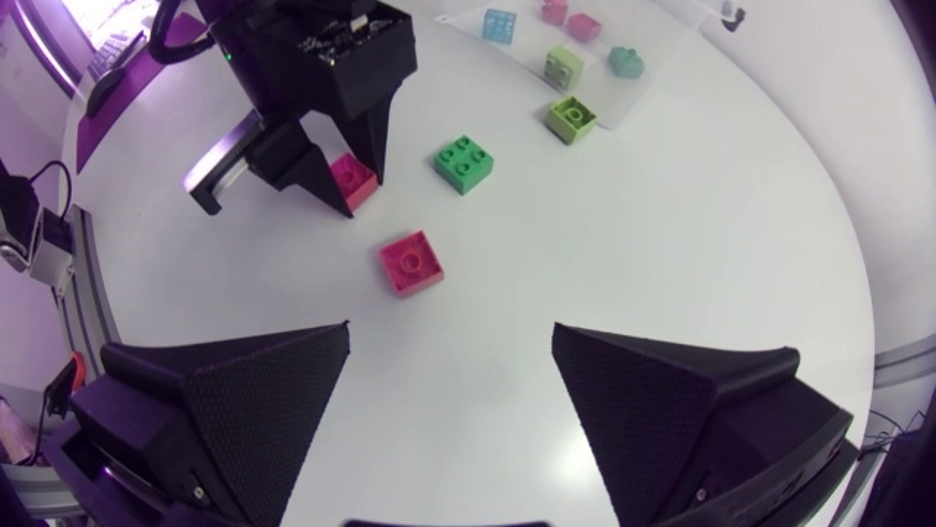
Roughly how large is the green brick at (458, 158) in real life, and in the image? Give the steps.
Actual size ≈ 3.7 cm
Edge pixels: (444, 145), (481, 181)
Size in pixels = √((481 − 444)² + (181 − 145)²) = 52 px
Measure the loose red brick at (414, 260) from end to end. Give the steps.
Actual size ≈ 3.5 cm
Edge pixels: (384, 276), (433, 252)
Size in pixels = √((433 − 384)² + (276 − 252)²) = 55 px
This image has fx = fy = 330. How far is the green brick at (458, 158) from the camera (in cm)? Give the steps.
Distance from the camera = focal length × actual size / size in pixels = 330 × 3.7 / 52 = 23.5 cm
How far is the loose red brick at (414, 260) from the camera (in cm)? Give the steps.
Distance from the camera = focal length × actual size / size in pixels = 330 × 3.5 / 55 = 21.0 cm
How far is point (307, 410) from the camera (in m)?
0.074
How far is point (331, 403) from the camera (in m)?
0.195
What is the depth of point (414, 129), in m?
0.267
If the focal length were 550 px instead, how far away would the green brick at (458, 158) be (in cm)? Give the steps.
Distance from the camera = focal length × actual size / size in pixels = 550 × 3.7 / 52 = 39.1 cm
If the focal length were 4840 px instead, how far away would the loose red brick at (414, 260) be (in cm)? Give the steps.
Distance from the camera = focal length × actual size / size in pixels = 4840 × 3.5 / 55 = 308.0 cm
